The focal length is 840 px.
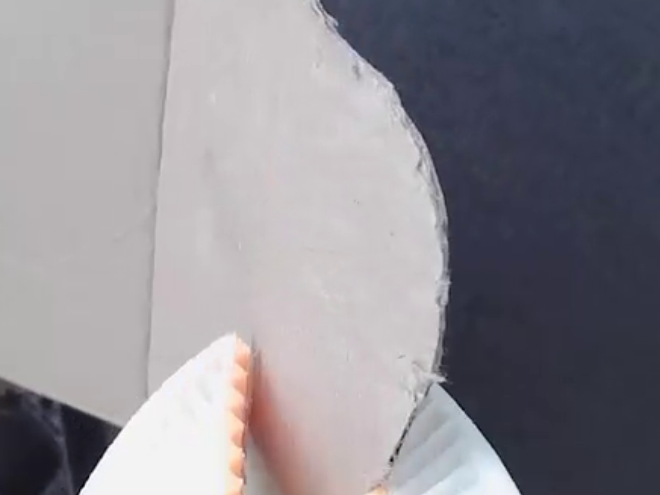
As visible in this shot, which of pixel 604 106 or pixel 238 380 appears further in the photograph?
pixel 604 106

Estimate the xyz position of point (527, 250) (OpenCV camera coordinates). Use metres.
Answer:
(0.065, 0.001, 0.268)

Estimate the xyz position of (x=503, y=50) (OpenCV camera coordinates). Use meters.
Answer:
(0.062, -0.069, 0.284)

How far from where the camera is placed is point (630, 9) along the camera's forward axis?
0.926ft

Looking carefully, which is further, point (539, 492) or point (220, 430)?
point (539, 492)

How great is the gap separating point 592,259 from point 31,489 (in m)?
0.202

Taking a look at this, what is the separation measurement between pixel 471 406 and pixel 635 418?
5.6cm

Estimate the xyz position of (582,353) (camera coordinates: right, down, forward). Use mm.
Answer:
(82, 35, 259)

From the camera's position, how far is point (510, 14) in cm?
28.7

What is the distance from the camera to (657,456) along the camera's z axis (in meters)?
0.248

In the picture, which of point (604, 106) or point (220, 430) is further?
point (604, 106)

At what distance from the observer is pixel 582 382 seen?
25.7 cm

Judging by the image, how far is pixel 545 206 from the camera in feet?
0.887

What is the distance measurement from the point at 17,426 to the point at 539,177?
0.195 m

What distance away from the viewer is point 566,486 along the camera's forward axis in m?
0.249

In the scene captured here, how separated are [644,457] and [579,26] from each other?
0.506ft

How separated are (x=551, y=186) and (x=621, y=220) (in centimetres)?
2.7

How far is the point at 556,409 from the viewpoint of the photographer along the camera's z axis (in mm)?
256

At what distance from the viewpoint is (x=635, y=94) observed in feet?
0.903

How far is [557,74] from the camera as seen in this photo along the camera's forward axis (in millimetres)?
280
